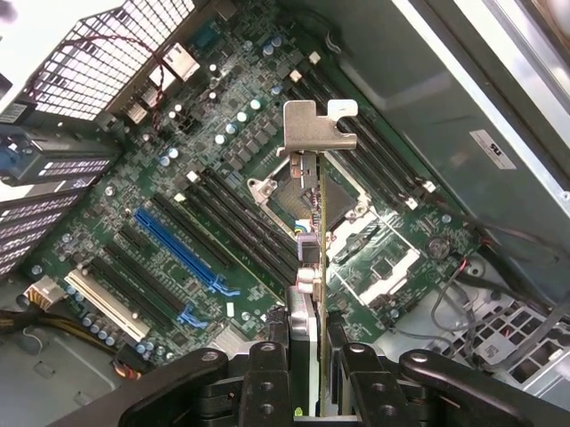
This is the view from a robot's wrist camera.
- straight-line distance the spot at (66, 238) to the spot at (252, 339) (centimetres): 19.1
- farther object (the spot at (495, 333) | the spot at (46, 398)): spot at (495, 333)
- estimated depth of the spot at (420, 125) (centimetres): 25.7
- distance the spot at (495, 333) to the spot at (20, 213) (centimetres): 40.0
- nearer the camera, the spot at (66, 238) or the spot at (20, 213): spot at (20, 213)
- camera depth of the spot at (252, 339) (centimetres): 33.2
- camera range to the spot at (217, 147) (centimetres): 29.9
